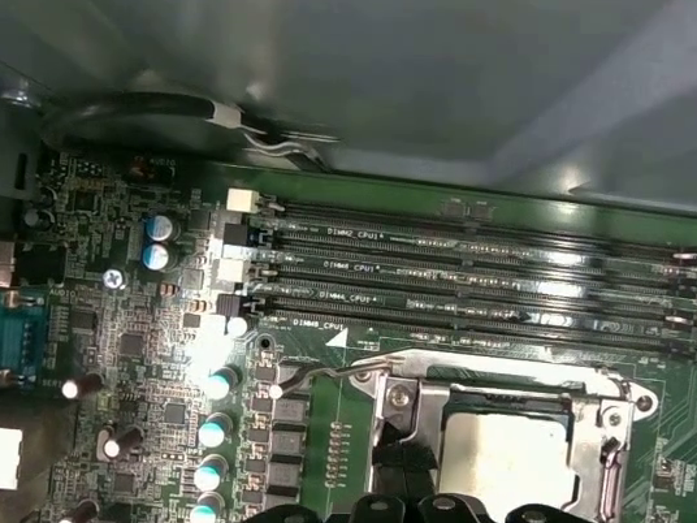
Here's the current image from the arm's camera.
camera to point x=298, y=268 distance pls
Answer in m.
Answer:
approximately 0.167 m
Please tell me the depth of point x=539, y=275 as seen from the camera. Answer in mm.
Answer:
approximately 166 mm
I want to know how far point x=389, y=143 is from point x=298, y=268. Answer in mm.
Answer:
approximately 50 mm
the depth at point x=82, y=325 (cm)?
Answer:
approximately 17.0 cm
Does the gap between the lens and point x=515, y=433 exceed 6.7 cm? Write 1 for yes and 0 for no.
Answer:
1
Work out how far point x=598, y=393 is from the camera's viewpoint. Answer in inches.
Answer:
approximately 6.5 in
